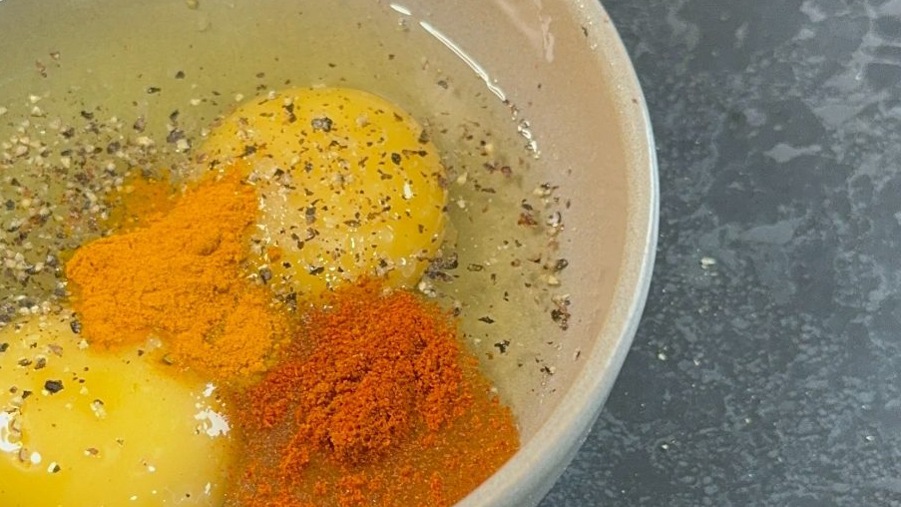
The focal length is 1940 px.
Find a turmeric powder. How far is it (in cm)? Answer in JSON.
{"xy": [182, 280], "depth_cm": 27.9}
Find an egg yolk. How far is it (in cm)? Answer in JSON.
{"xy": [86, 444], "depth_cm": 26.5}
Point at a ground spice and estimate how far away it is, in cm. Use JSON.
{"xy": [361, 434], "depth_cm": 26.6}
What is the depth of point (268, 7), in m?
0.316
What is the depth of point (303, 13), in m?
0.314
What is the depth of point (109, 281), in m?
0.280
